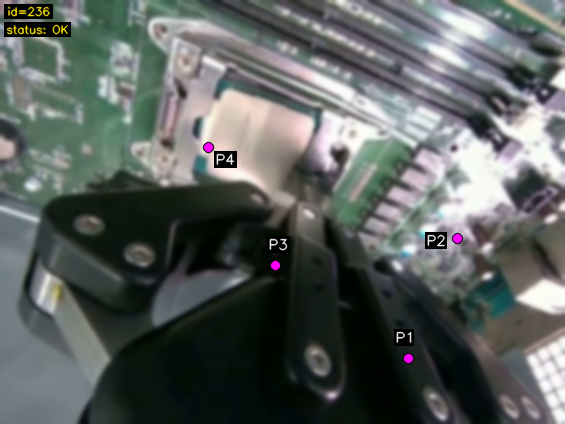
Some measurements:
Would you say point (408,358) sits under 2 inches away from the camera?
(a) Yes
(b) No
(b)

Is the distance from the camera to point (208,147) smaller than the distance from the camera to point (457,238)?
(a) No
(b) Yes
(b)

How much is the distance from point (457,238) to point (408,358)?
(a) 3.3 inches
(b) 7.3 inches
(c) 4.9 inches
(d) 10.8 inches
(c)

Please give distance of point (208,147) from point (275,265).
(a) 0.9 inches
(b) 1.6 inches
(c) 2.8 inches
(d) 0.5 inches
(c)

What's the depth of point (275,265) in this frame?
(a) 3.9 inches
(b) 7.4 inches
(a)

